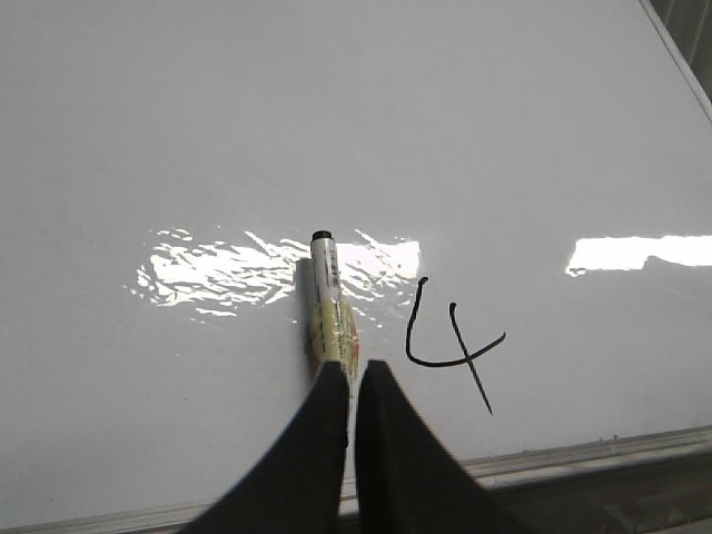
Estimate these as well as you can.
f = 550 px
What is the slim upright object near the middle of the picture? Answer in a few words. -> a white marker
Between the spot at pixel [537, 180] and the spot at pixel [574, 33], which is at greater depth? -> the spot at pixel [574, 33]
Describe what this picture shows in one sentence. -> A white marker with a black end is held upright in front of a shiny whiteboard that has a figure like the number 4 drawn on it in black.
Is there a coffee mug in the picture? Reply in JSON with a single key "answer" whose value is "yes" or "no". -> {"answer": "no"}
Tell me the distance from the viewpoint to the spot at pixel [415, 516]. A rough figure will do. -> about 6 cm
Depth estimate for the marker near [328, 306], please. A rough figure will do. -> about 33 cm
